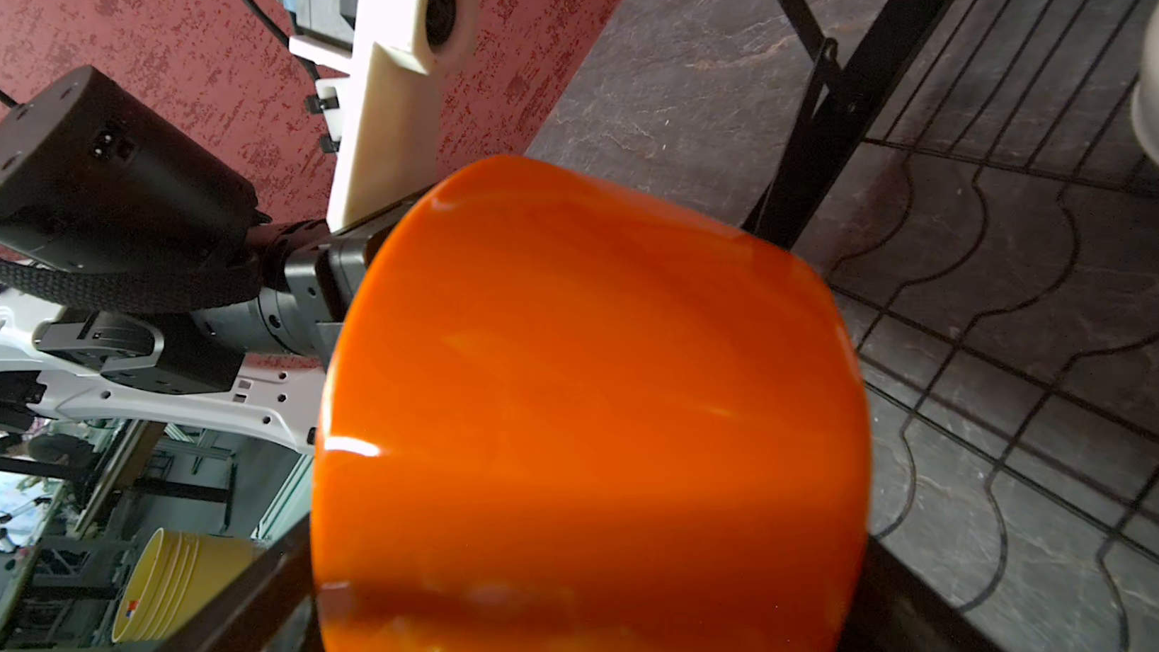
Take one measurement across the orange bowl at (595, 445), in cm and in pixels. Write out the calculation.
True size: about 7.4 cm
Opposite edges: (321, 423), (867, 423)
Size in pixels = 867 - 321 = 546 px
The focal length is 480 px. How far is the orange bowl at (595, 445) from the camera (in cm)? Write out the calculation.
Distance from the camera = focal length * true size / size in pixels = 480 * 7.4 / 546 = 6.5 cm
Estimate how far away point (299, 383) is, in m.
0.407
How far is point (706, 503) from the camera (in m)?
0.062
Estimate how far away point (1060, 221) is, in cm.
22.2
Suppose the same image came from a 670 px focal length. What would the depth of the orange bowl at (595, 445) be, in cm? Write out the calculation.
Distance from the camera = focal length * true size / size in pixels = 670 * 7.4 / 546 = 9.1 cm
